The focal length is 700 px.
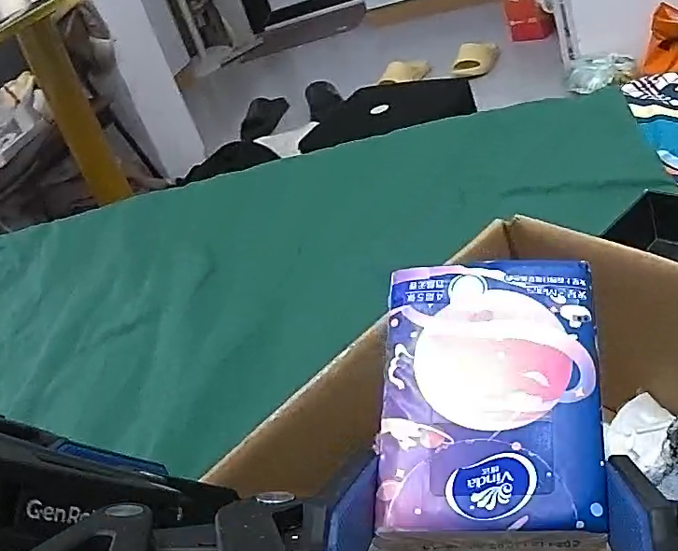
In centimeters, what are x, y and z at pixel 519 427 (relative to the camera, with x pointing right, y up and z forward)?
(3.4, -2.9, 12.9)

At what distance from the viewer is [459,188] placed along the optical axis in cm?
54.5

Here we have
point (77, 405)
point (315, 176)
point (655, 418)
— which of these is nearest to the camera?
point (655, 418)

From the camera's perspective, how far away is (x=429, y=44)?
2321mm

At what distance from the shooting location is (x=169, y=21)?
9.996 ft

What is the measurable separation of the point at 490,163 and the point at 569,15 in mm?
1081

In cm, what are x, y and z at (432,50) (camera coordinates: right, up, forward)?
(29.7, 76.3, 226.7)

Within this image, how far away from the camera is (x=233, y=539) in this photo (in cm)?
8.7

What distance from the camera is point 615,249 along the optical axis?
24.3 cm

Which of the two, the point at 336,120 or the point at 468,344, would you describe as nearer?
the point at 468,344

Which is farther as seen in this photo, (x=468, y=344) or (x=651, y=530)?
(x=468, y=344)

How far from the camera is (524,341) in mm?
139

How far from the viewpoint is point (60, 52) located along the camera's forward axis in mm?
1157

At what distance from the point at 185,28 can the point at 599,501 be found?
3361 millimetres

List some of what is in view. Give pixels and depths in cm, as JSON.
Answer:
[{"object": "purple tissue pack", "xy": [492, 402], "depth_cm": 13.3}]

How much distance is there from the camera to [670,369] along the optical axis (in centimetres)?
24.8

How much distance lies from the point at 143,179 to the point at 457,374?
1.743m

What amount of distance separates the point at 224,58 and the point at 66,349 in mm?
2844
